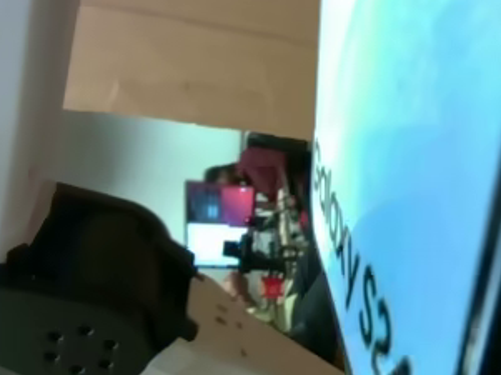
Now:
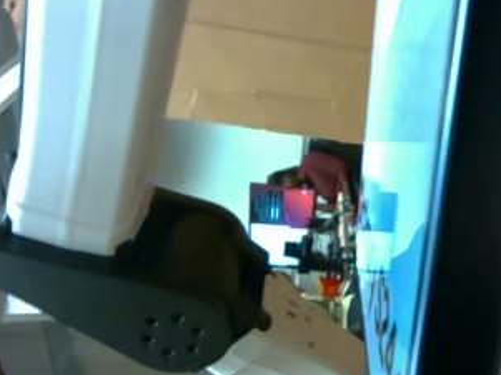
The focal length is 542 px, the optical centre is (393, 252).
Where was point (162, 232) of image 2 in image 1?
[65, 234]
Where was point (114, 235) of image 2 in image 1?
[3, 239]
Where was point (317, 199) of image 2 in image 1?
[256, 196]
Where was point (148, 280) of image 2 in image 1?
[49, 288]
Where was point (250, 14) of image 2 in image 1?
[176, 0]
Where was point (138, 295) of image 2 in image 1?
[38, 306]
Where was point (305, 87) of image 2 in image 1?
[238, 79]
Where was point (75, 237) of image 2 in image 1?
out of view
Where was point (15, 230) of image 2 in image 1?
out of view
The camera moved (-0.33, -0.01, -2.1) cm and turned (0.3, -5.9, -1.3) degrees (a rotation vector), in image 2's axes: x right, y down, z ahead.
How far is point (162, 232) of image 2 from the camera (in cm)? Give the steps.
Match in image 1: (65, 234)
Lens distortion: small
Corrected for the turn = (65, 234) rotated by (-0.3, 5.9, 1.3) degrees = (137, 231)
Parallax in x = 137 - 162 = -25 px
Pixels from centre = 137 - 393 = -256 px
Depth = (focal length * move right - pixels from centre * move ahead) / parallax = (542 * (-0.33) - (-256) * (-2.1)) / (-25) = (-178.86 - 537.6) / (-25) = -716.46 / (-25) = 28.7 cm
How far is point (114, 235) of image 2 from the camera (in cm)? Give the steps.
Match in image 1: (3, 239)
Lens distortion: small
Corrected for the turn = (3, 239) rotated by (-0.3, 5.9, 1.3) degrees = (82, 235)
Parallax in x = 82 - 114 = -32 px
Pixels from centre = 82 - 393 = -311 px
Depth = (focal length * move right - pixels from centre * move ahead) / parallax = (542 * (-0.33) - (-311) * (-2.1)) / (-32) = (-178.86 - 653.1) / (-32) = -831.96 / (-32) = 26.0 cm
